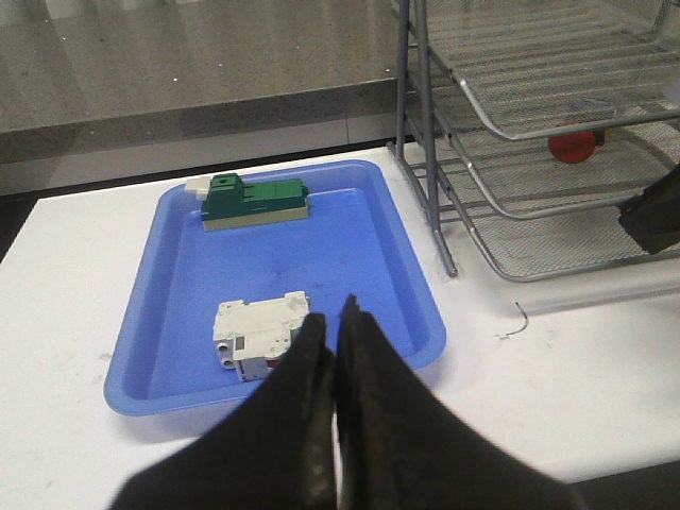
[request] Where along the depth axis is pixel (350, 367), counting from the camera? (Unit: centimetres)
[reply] 9.8 cm
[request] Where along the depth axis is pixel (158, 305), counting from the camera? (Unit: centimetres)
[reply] 48.0 cm
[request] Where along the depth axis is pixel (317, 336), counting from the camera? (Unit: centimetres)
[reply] 10.8 cm
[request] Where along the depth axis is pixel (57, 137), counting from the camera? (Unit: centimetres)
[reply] 65.5 cm
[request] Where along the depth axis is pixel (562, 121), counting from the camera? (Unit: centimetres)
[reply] 39.5 cm
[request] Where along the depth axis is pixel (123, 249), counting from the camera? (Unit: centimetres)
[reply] 58.2 cm
